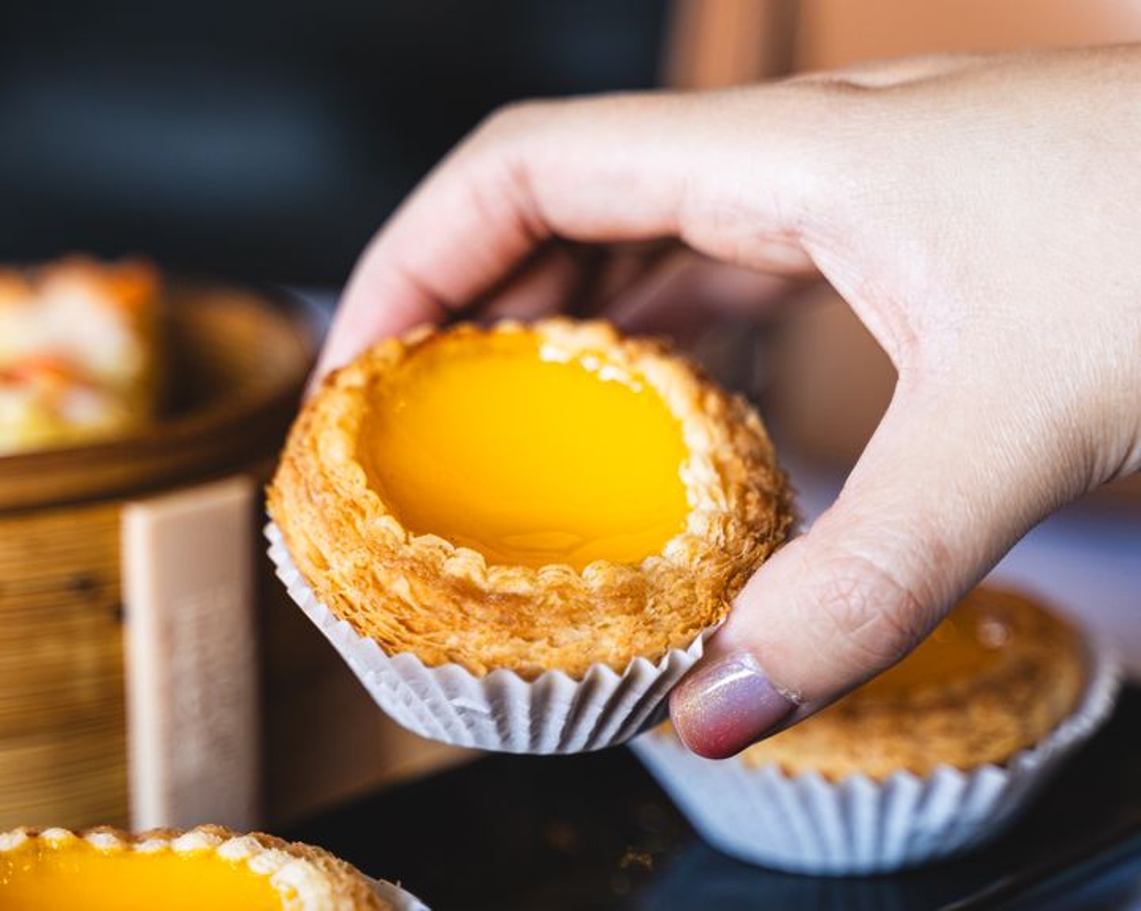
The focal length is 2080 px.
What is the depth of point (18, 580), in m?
0.304
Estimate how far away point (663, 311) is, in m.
0.364
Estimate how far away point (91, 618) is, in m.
0.310
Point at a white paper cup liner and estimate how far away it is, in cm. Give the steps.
Position in the image: (864, 800)
Endpoints: (693, 824), (1106, 715)
Span in pixels = sqrt((1106 - 693)^2 + (824 - 715)^2) = 427 px
True span: about 6.3 cm
Depth = focal length * true span / span in pixels = 2080 * 6.3 / 427 = 30.7 cm
